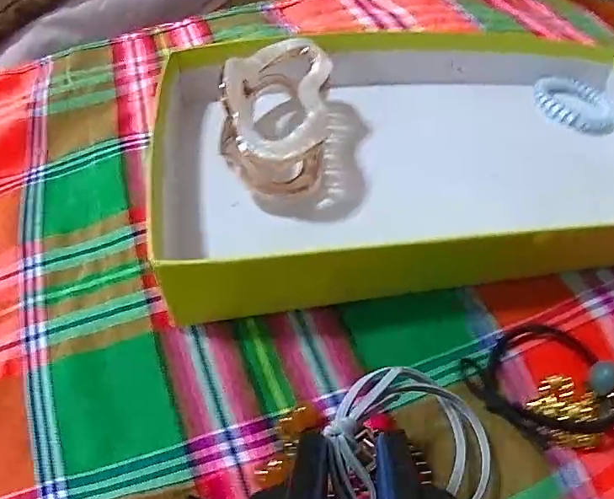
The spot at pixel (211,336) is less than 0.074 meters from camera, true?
no
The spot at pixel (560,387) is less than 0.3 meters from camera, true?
yes
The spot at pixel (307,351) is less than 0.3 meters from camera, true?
yes
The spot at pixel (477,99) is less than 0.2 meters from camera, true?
no
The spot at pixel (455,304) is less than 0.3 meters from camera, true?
yes
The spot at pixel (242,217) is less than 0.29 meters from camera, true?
yes
